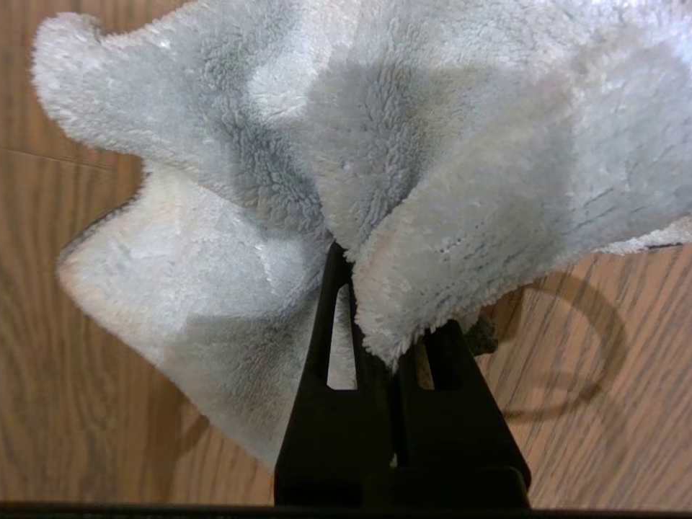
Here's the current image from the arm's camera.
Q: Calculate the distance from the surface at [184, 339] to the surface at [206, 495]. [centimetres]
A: Around 10.7 cm, point to point.
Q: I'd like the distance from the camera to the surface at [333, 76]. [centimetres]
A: It's 11.5 cm away.
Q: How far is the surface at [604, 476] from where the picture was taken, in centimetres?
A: 18.7 cm from the camera.
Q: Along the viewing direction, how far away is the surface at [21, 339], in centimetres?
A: Depth: 18.6 cm.
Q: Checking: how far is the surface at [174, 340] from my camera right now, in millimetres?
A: Its depth is about 143 mm.
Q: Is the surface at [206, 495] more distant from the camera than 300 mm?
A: no
